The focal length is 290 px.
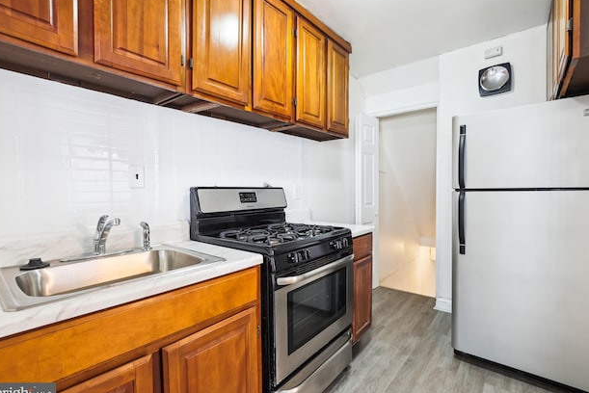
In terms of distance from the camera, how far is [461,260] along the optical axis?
6.63ft

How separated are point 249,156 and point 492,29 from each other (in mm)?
2275

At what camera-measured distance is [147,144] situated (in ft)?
5.13

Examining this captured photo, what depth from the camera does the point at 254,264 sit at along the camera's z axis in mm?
1280

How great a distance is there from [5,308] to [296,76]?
180 cm

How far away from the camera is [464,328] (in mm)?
2016

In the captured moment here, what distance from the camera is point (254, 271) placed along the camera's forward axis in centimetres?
130

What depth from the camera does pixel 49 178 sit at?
49.0 inches

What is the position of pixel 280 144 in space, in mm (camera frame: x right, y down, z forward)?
(-117, -431, 2377)

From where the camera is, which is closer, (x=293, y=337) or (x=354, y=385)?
(x=293, y=337)

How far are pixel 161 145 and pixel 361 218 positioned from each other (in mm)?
2185

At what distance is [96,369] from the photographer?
830mm

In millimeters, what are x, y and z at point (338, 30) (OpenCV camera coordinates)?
(362, -1350, 2353)

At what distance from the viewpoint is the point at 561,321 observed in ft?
5.47

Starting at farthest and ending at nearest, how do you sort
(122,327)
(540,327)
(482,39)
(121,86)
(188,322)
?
(482,39) → (540,327) → (121,86) → (188,322) → (122,327)

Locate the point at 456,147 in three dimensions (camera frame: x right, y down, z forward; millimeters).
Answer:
(1156, -346, 2048)

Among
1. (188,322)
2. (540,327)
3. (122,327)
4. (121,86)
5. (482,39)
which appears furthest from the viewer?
(482,39)

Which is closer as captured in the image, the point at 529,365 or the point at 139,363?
the point at 139,363

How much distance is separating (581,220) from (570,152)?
0.39 m

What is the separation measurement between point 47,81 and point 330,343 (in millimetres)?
1936

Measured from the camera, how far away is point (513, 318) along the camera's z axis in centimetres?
182

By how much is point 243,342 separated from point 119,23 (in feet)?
4.58
